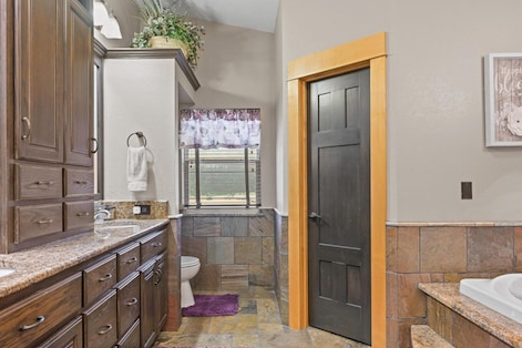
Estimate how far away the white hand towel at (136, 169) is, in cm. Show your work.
Opposite edges: (137, 147), (137, 192)
Real span ≈ 35.8 cm
Span in pixels = 192 - 147 = 45 px
Focal length ≈ 370 px
Distance from the camera = focal length × real span / span in pixels = 370 × 35.8 / 45 = 294.4 cm
